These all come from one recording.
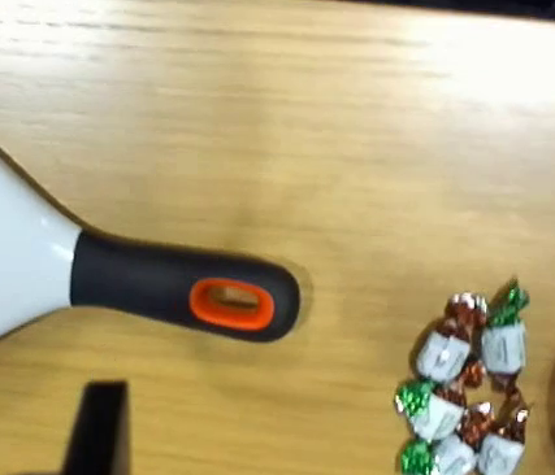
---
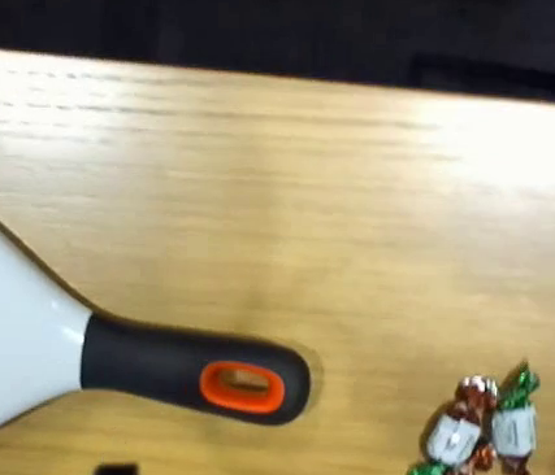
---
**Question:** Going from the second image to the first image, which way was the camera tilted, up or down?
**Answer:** down

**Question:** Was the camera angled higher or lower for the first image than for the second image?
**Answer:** lower

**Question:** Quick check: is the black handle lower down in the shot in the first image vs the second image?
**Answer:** no

